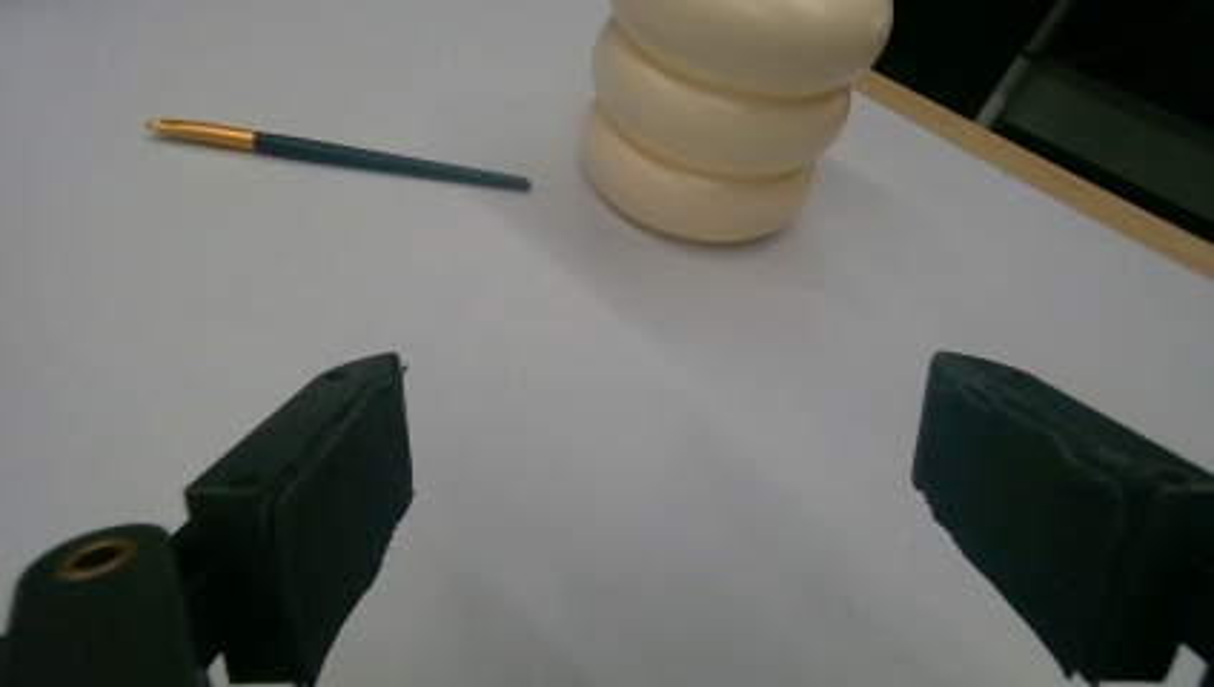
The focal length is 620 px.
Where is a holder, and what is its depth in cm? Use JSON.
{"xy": [734, 115], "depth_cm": 21.2}
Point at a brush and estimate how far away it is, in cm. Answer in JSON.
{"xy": [345, 156], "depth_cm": 24.9}
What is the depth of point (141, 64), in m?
0.273
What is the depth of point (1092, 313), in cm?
28.0
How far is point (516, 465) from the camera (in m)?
0.178
